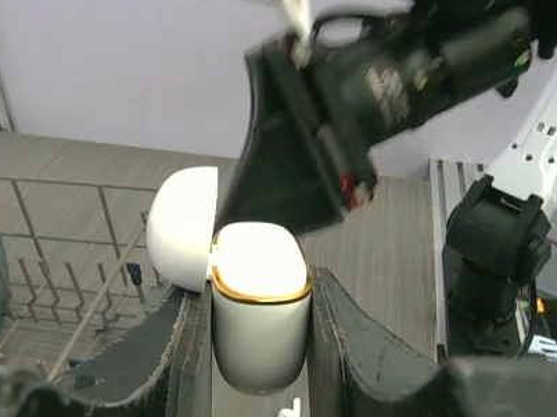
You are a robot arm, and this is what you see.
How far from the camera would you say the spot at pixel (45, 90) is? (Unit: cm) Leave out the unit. 89
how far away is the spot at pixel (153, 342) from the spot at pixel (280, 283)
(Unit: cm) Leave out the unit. 3
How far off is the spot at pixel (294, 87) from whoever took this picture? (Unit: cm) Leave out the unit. 27
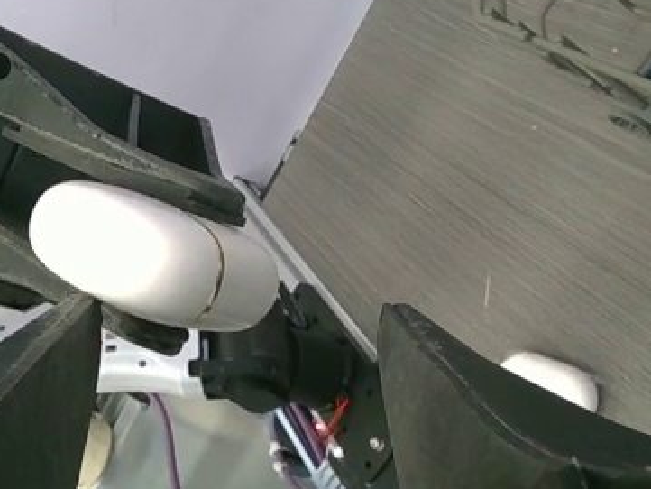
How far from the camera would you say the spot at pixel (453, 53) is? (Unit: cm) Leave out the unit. 62
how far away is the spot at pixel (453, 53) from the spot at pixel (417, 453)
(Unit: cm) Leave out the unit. 54
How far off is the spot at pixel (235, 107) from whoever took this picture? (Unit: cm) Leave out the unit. 80
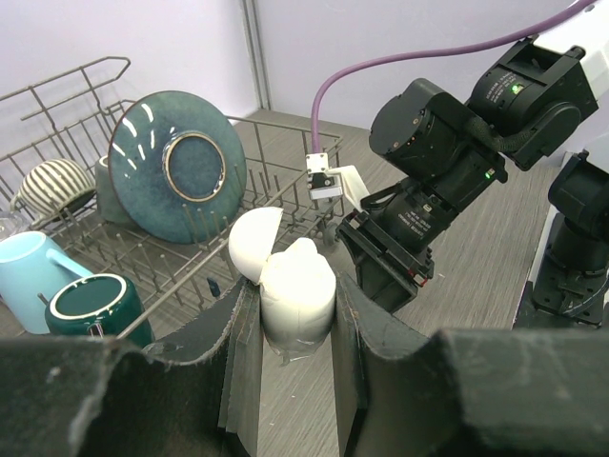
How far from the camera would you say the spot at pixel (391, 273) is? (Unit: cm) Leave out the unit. 35
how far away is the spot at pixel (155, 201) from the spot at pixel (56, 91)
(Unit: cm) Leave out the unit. 34
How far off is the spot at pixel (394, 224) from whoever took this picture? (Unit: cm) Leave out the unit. 35
